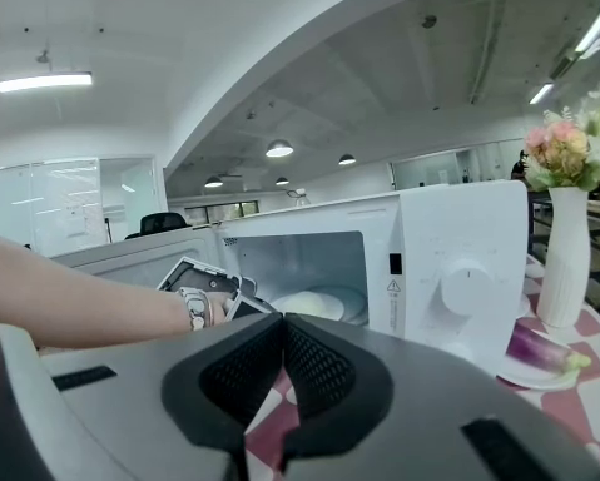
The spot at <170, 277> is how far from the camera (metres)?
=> 0.212 metres
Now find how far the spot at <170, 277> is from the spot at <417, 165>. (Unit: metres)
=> 4.937 metres
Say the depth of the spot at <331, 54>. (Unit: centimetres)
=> 179.1 centimetres
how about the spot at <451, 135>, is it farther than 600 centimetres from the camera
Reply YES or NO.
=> NO
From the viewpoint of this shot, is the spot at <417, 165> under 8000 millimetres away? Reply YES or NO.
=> YES
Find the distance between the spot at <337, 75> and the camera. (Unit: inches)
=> 87.1 inches
